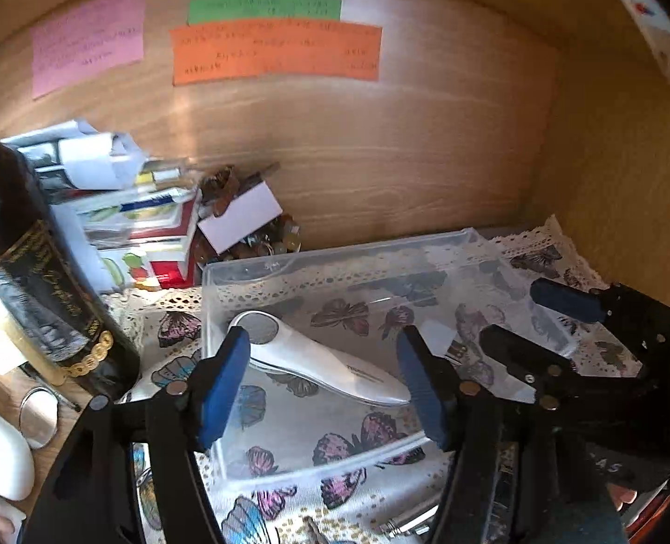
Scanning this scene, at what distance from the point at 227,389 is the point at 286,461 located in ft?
0.38

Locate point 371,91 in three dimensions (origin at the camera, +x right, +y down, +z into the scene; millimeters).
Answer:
(40, -189, 257)

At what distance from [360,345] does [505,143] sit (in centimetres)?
35.8

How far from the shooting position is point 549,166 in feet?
1.13

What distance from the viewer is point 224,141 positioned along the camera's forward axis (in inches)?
9.88

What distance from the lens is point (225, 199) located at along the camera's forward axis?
0.713 ft

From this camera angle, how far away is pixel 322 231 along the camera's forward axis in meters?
0.36

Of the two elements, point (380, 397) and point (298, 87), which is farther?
point (298, 87)

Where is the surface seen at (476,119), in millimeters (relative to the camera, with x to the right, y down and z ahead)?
(189, -199, 306)

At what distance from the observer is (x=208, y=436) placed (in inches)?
2.62

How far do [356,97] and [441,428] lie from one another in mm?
295

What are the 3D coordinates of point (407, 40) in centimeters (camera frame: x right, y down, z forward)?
(8.0, -24.3, 22.2)

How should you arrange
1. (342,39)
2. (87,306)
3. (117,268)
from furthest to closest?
1. (342,39)
2. (117,268)
3. (87,306)

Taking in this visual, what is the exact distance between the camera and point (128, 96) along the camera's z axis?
0.594 feet

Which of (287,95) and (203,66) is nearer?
(203,66)

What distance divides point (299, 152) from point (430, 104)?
0.17 metres

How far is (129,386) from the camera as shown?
18.3cm

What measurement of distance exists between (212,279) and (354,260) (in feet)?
0.49

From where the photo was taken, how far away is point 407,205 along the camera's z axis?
1.217 feet

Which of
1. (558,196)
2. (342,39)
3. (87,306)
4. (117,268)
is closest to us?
(87,306)

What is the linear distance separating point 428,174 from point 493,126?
128mm

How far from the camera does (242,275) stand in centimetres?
22.9

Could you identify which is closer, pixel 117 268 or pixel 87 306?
pixel 87 306
